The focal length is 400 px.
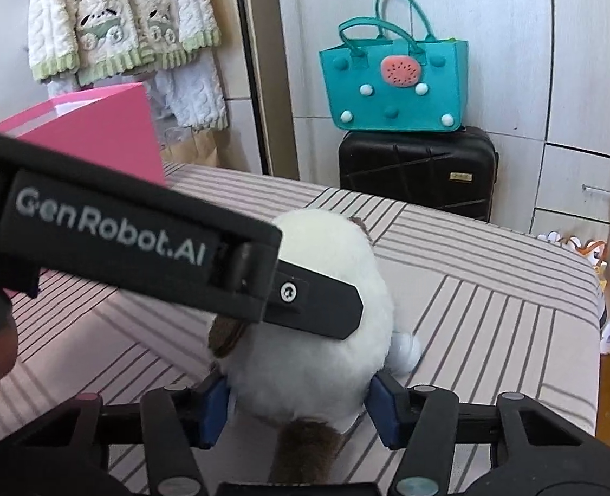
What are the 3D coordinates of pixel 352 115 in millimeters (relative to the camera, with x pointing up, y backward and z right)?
(299, -872, 106)

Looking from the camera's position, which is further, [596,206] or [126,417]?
[596,206]

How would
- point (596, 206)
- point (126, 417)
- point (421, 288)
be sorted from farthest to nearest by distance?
point (596, 206)
point (421, 288)
point (126, 417)

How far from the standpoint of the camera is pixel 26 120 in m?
0.39

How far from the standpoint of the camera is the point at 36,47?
2.477 feet

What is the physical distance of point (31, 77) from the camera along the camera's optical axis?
1220 mm

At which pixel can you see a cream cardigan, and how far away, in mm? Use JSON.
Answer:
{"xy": [119, 2], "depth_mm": 850}

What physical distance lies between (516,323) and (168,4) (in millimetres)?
1214

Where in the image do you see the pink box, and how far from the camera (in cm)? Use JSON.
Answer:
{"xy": [97, 133], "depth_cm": 29.2}

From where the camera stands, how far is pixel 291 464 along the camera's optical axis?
112mm

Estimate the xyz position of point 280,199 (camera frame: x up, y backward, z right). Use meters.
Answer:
(0.041, -0.338, -0.021)

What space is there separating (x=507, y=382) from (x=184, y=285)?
16.1 centimetres

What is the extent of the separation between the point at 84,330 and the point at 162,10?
3.611 ft

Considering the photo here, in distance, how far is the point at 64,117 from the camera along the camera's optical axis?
0.26 metres

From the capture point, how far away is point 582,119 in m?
0.78

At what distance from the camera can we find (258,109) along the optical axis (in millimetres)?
911

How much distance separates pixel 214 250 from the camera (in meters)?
0.07

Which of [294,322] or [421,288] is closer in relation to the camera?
[294,322]

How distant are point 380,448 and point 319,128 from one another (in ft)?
3.45
